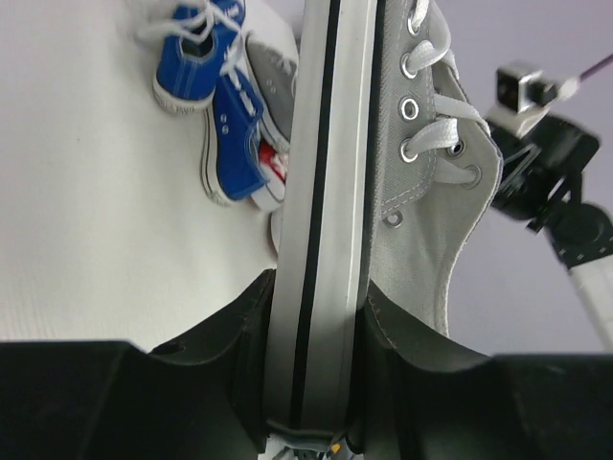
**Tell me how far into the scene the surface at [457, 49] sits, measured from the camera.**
Around 77.2 cm

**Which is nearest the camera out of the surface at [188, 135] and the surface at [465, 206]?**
The surface at [465, 206]

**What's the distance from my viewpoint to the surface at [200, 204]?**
Around 46.2 cm

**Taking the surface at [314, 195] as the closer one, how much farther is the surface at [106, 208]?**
Around 24.4 cm

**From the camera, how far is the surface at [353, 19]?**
Around 11.2 cm

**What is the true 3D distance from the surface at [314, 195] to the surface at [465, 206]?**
Around 9.4 cm

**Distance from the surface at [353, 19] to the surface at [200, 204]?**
Around 38.2 cm

